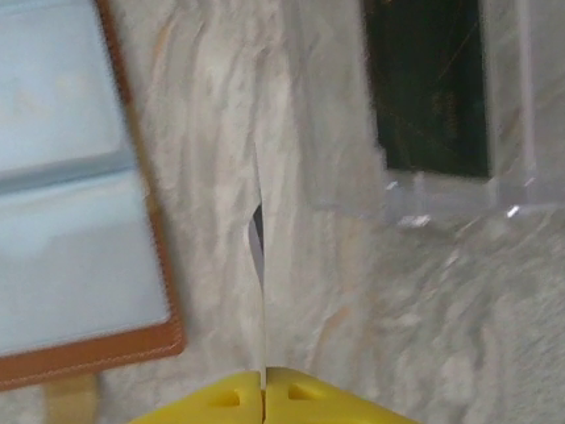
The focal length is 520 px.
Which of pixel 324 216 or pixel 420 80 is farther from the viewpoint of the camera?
pixel 324 216

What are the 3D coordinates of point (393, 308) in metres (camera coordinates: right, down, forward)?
(0.046, 0.041, 0.220)

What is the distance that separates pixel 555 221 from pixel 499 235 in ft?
0.078

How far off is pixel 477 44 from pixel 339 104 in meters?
0.063

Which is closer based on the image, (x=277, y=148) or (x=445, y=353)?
(x=277, y=148)

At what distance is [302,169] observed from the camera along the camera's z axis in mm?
204

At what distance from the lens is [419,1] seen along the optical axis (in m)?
0.158

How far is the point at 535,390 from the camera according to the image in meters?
0.235

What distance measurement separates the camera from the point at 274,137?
20.0cm

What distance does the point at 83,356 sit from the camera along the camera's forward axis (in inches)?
7.89

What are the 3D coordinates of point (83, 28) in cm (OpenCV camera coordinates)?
(-6.9, -6.4, 17.4)

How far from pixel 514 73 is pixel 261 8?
10.1 centimetres

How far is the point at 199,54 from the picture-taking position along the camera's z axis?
0.625 feet

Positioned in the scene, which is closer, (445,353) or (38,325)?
(38,325)

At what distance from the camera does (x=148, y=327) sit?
201 millimetres

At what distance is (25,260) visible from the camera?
7.47 inches

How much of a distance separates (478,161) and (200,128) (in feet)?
0.329
